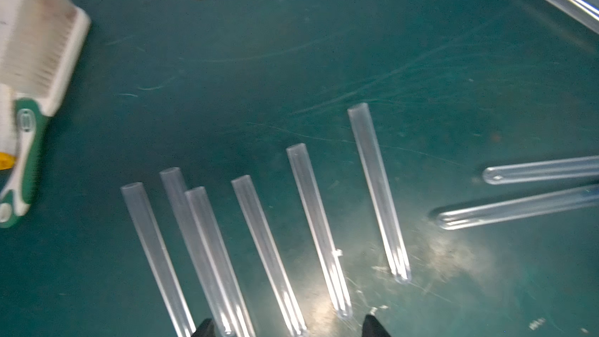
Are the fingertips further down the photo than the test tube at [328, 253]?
Yes
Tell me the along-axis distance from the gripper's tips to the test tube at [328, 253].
10.1 cm
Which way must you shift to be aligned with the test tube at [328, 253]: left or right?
Right
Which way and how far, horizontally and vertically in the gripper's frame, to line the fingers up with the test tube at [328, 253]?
Right: 3.6 cm, down: 6.5 cm
